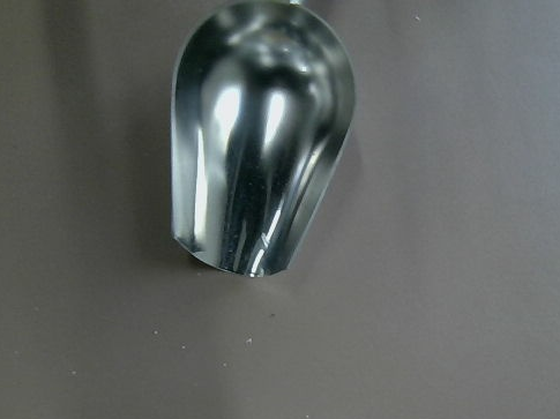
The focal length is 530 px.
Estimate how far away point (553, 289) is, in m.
0.323
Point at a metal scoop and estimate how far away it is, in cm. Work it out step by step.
Pixel: (261, 139)
Opposite edges: (171, 138), (344, 138)
Apparent span = 344 - 171 = 173 px
Real span ≈ 9.4 cm
Depth = focal length * real span / apparent span = 530 * 9.4 / 173 = 28.8 cm
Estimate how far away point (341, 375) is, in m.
0.320
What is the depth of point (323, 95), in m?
0.292
